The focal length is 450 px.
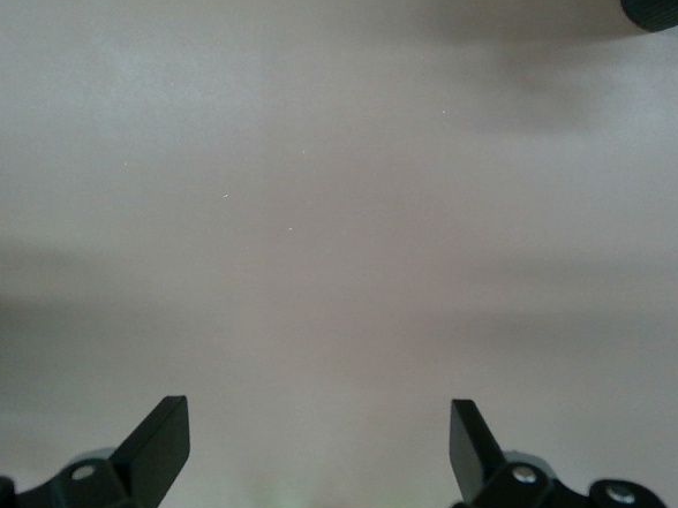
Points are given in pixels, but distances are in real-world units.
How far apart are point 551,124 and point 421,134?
0.508 ft

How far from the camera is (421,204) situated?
21.56 inches

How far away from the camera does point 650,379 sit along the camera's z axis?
1.904 feet

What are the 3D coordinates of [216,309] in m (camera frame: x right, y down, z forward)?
(-0.162, 0.073, 0.594)

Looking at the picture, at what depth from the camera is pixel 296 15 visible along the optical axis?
0.51 meters

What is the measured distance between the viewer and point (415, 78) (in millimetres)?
515

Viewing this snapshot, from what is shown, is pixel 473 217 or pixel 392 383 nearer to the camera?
pixel 473 217

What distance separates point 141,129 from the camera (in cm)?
54.8

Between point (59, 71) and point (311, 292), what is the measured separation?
0.41 metres

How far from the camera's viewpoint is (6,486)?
11.4 centimetres

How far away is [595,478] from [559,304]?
26.8 cm

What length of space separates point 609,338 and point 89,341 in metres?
0.70

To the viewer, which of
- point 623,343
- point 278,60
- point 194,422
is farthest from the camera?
point 194,422

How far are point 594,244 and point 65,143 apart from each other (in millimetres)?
671

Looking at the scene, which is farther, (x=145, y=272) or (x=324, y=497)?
(x=324, y=497)

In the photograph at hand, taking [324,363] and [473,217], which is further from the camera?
[324,363]

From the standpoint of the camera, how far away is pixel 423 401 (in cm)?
60.6

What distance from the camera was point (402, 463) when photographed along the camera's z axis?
2.066 feet

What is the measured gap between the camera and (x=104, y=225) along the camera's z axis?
1.895ft

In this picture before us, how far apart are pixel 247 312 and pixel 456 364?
0.937ft

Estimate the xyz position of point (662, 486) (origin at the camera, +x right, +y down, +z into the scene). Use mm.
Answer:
(455, 328, 613)

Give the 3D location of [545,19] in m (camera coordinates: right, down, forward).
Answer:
(0.235, -0.268, 0.492)

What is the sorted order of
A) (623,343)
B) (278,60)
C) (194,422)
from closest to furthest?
(278,60), (623,343), (194,422)
